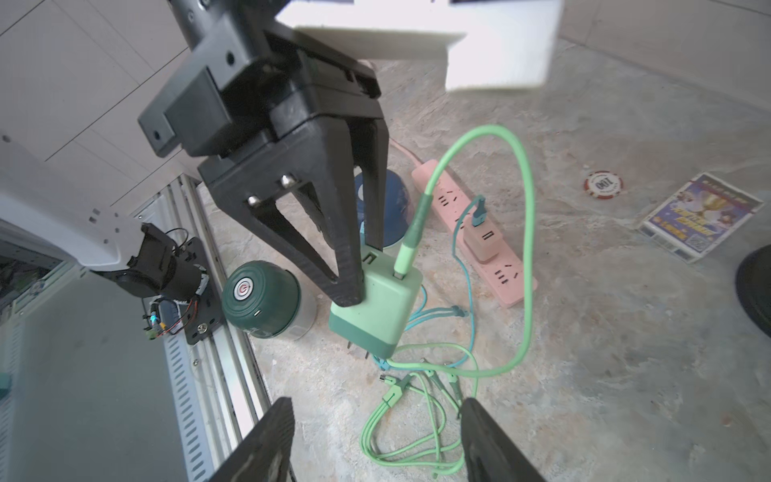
<question>What depth would a depth sensor at the camera report for the dark green grinder at (261,298)?</question>
<answer>About 315 millimetres from the camera.</answer>
<question>How far is the chip at (603,185) beyond where the jaws currently end, along the gripper axis?</question>
<answer>297 millimetres in the pointing direction.</answer>
<question>Let me know if the green plug adapter at (375,305) or the pink adapter at (484,242) is nearer to the fingertips.</question>
<answer>The green plug adapter is the closer one.</answer>
<question>how far to strafe and how far to raise or lower to aim at the chip at (603,185)</question>
<answer>About 301 millimetres to the right and 7 millimetres up.</answer>
<question>If the gripper were to line up with the dark green grinder at (261,298), would it shift left or right?</question>
<answer>Pretty sure it's left.</answer>
